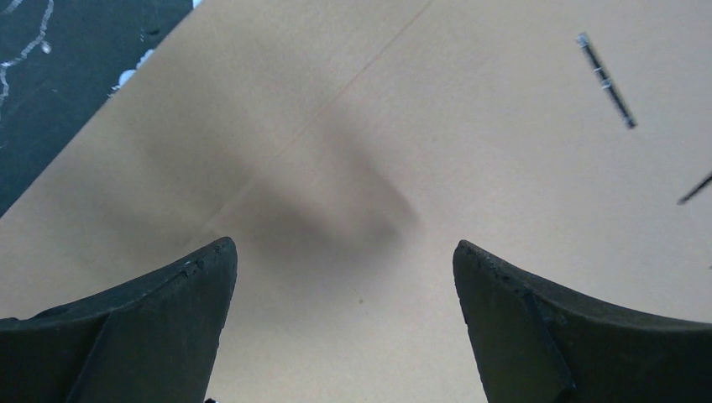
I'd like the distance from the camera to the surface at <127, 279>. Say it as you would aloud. One hundred sixty-one millimetres
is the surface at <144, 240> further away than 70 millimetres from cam Yes
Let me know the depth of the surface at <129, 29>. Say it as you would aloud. One hundred thirty-six millimetres
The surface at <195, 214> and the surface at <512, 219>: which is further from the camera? The surface at <512, 219>
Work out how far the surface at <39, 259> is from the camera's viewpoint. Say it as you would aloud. One hundred fifty-two millimetres
